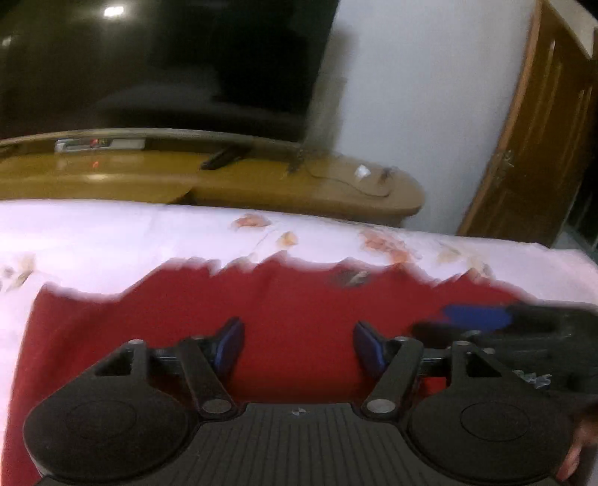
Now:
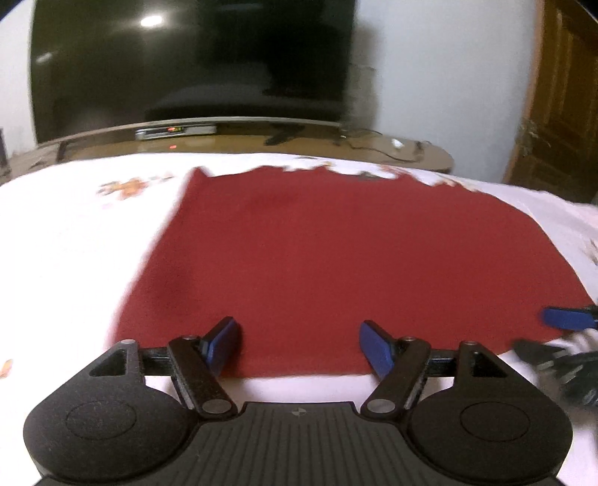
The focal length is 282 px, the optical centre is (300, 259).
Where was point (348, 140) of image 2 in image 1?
[306, 163]
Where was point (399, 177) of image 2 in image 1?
[396, 267]
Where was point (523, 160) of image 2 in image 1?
[494, 191]
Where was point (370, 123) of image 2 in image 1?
[331, 142]
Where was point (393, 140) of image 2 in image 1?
[359, 168]
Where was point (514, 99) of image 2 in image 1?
[491, 126]
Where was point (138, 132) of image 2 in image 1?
[59, 142]
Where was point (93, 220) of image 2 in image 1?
out of view
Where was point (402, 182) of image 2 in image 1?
[404, 282]
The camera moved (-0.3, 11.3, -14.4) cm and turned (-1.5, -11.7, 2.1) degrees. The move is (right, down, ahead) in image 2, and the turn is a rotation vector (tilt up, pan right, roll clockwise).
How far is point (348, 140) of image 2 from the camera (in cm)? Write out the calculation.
Same point in image 1: (306, 163)
Lens distortion: too large to triangulate
Depth by eye ≈ 85.7 cm
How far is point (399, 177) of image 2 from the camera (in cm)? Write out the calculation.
Same point in image 1: (396, 267)
Lens distortion: too large to triangulate
Depth by eye ≈ 36.9 cm
